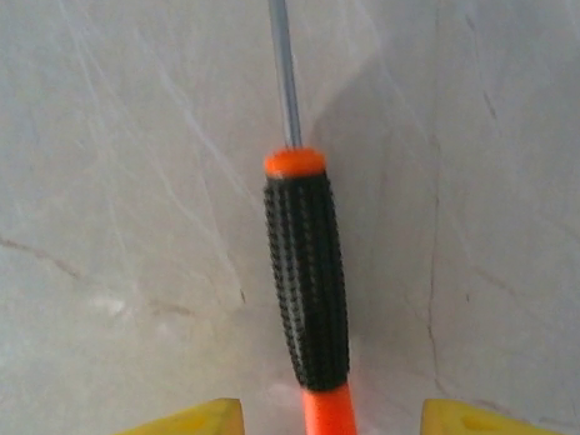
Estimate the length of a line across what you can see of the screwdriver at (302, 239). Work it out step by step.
True span: about 1.3 cm
Edges: (270, 244), (337, 235)
Span in the image = sqrt((337 - 270)^2 + (244 - 235)^2) = 68 px
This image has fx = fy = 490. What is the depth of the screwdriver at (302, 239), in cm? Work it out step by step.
Distance from the camera = focal length * true span / span in the image = 490 * 1.3 / 68 = 9.4 cm
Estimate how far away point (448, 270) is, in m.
0.10
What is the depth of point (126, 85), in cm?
9.1
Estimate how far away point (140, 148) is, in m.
0.09
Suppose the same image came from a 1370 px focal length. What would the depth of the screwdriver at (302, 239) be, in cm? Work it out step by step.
Distance from the camera = focal length * true span / span in the image = 1370 * 1.3 / 68 = 26.2 cm
